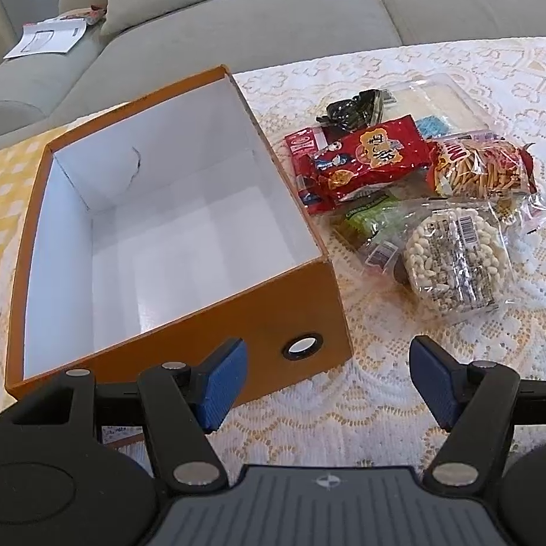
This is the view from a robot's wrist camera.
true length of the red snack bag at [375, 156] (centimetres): 10.4
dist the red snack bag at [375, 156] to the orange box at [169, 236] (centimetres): 21.5
